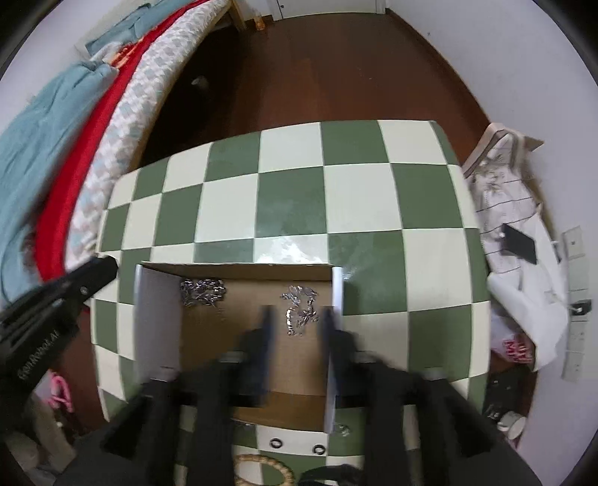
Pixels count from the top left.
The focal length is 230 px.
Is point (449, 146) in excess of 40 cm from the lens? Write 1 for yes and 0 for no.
0
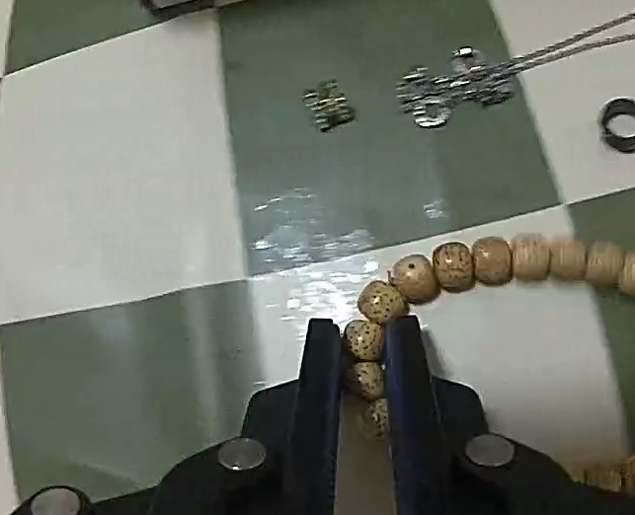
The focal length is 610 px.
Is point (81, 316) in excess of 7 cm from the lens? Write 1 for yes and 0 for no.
1
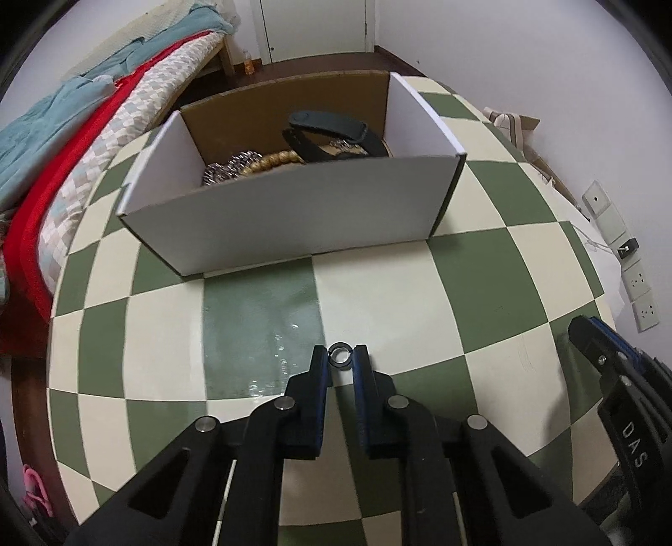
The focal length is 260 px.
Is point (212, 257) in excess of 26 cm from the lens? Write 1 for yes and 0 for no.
0
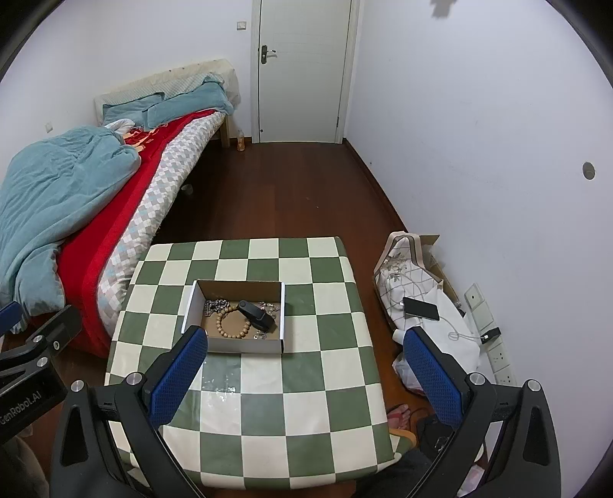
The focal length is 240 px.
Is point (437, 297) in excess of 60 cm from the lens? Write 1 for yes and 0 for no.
1
